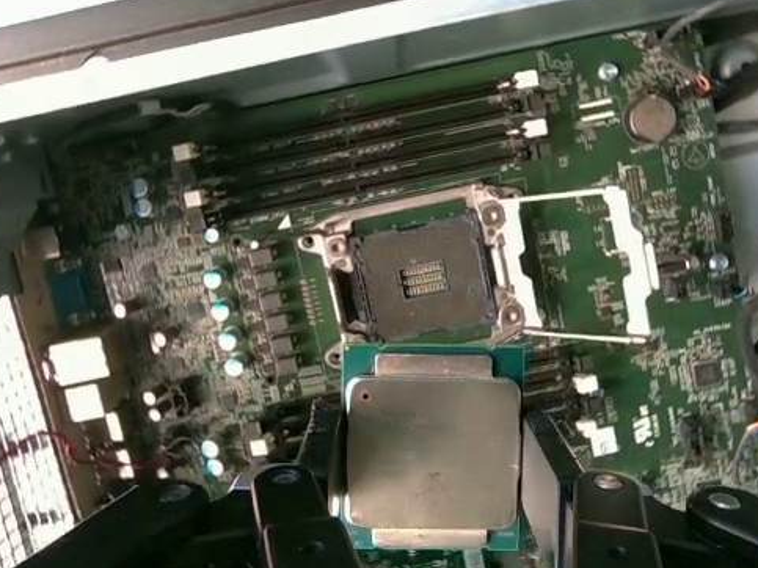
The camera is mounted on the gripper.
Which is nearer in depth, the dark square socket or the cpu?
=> cpu
